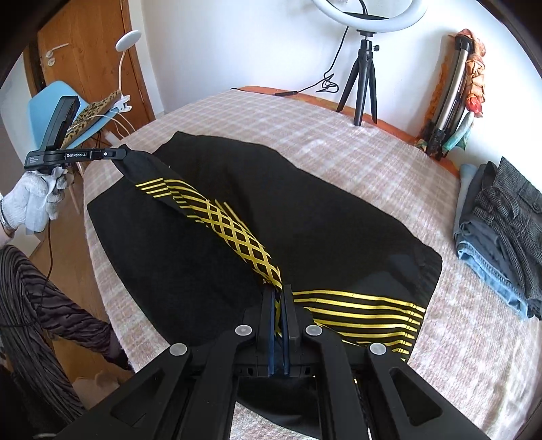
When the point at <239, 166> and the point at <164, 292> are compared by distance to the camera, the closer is the point at <164, 292>.
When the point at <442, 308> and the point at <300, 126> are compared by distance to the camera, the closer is the point at <442, 308>.
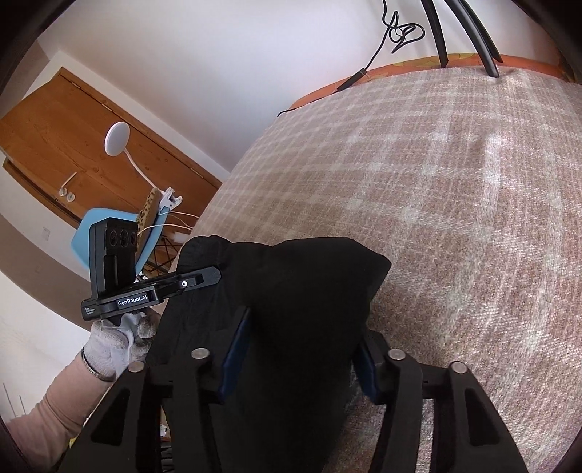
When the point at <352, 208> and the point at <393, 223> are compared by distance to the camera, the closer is the point at <393, 223>.
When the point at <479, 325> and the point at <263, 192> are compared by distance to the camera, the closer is the point at <479, 325>.
